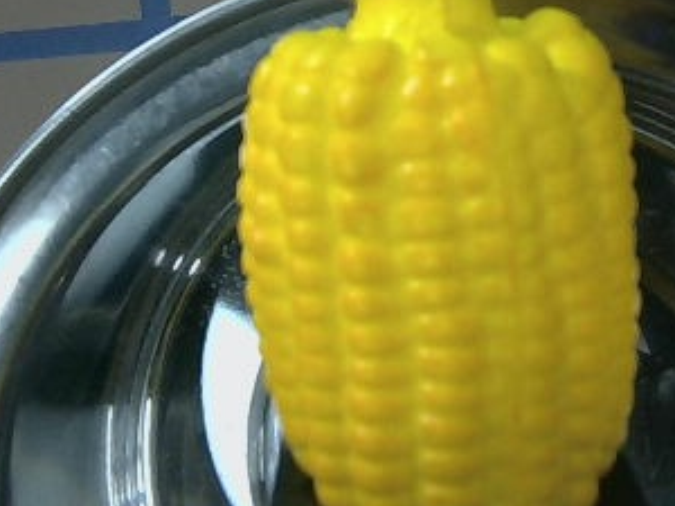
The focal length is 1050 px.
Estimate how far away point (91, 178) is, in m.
0.22
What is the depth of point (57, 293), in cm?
22.4
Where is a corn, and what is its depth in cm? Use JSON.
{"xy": [437, 169], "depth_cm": 12.5}
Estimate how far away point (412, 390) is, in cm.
12.9
